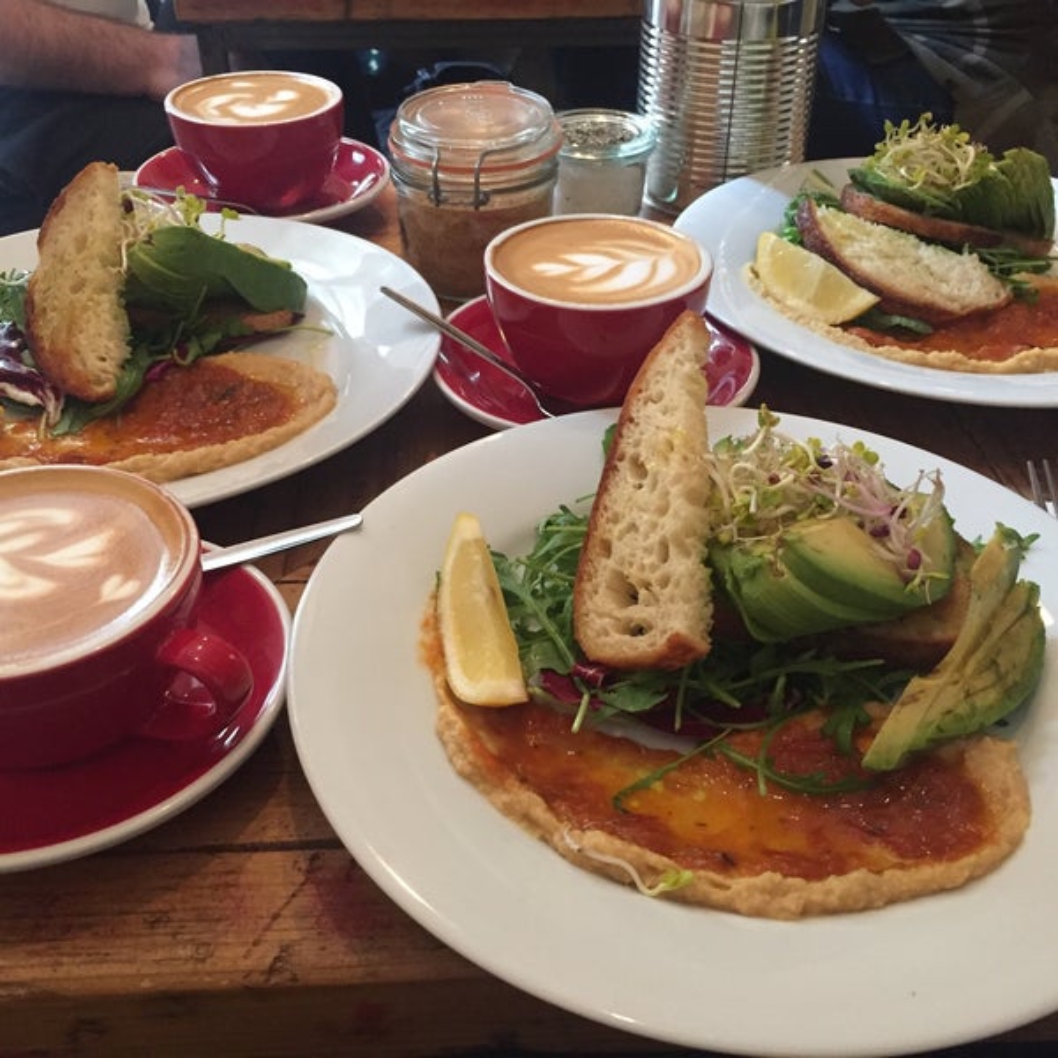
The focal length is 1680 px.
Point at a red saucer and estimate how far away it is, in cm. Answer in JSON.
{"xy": [519, 404], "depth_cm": 76.4}
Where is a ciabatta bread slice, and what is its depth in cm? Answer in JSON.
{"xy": [651, 517], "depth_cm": 62.5}
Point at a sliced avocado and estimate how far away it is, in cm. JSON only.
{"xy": [827, 577], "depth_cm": 59.4}
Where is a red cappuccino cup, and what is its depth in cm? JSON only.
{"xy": [591, 298], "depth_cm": 75.9}
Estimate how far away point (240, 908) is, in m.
0.559
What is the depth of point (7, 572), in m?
0.574
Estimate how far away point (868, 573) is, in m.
0.596
